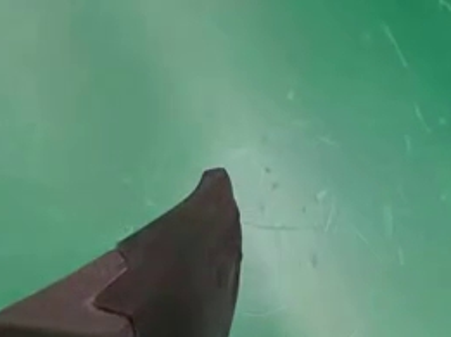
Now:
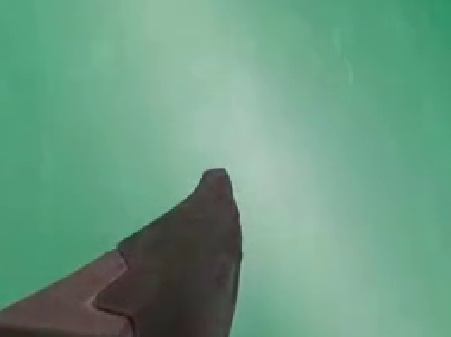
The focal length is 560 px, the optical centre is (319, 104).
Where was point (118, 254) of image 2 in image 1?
on the gripper
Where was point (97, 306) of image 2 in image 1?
on the gripper
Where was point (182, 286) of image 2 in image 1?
on the gripper
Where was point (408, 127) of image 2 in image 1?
out of view
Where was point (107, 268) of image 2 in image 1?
on the gripper
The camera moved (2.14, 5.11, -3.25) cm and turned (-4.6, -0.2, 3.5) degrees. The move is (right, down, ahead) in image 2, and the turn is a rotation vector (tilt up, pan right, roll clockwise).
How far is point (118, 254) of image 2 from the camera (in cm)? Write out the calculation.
Same point in image 1: it moves with the camera, so can't triangulate
Depth ≈ 7.4 cm
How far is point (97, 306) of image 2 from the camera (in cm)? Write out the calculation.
Same point in image 1: it moves with the camera, so can't triangulate
Depth ≈ 6.0 cm
